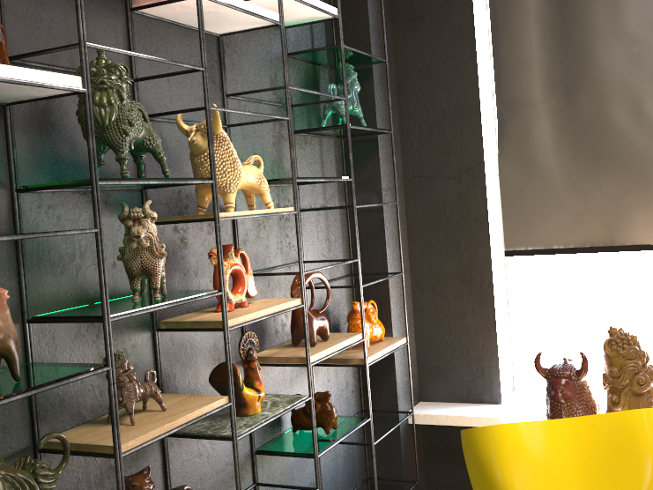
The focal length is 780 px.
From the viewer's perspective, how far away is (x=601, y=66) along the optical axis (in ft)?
11.5

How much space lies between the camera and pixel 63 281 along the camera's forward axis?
218 centimetres

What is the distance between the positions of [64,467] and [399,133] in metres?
2.54

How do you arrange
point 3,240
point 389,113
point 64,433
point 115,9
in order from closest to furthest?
point 3,240 < point 64,433 < point 115,9 < point 389,113

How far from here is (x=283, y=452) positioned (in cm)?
293

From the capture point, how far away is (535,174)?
3.70 meters

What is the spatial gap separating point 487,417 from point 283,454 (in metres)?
1.23

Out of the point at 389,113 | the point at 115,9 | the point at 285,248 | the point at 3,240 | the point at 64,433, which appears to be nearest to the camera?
the point at 3,240

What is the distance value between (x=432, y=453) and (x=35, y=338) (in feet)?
8.29

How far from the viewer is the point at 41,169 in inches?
83.5

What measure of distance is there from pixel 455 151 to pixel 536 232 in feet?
1.88

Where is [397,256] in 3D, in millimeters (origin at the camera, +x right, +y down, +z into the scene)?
(359, 55, 3899)

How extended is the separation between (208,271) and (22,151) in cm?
87

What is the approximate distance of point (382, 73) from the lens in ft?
12.6

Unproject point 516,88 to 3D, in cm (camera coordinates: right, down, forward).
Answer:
(92, -76, 372)

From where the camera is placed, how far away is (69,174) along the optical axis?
221 centimetres

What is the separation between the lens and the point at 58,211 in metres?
2.17

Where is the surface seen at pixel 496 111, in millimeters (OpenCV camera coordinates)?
(839, -659, 3791)

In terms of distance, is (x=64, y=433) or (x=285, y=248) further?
(x=285, y=248)

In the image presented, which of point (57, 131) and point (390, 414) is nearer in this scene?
point (57, 131)

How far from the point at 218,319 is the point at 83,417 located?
477 mm

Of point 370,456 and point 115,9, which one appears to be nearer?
point 115,9

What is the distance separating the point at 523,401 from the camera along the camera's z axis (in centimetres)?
390
